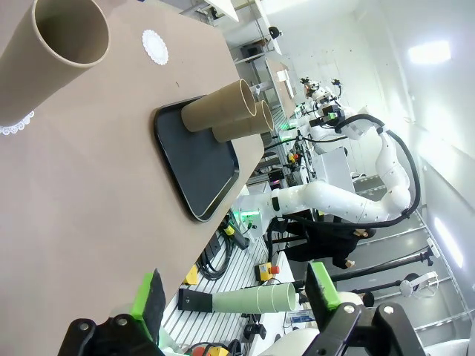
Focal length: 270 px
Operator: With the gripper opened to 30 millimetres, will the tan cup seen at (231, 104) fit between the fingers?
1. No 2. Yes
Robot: 1.
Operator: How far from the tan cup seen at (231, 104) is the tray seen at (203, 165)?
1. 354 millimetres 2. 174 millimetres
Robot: 2.
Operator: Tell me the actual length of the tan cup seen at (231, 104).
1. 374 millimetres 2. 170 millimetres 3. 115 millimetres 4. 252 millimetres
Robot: 2.
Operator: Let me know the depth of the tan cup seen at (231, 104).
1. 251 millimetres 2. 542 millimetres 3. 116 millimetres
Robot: 2.
